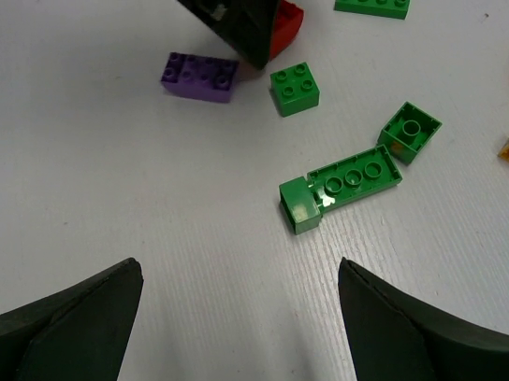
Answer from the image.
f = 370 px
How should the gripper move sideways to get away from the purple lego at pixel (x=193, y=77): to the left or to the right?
Right.
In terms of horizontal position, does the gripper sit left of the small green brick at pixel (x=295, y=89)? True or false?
True.
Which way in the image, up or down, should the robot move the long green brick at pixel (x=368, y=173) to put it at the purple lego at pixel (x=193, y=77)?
Up.
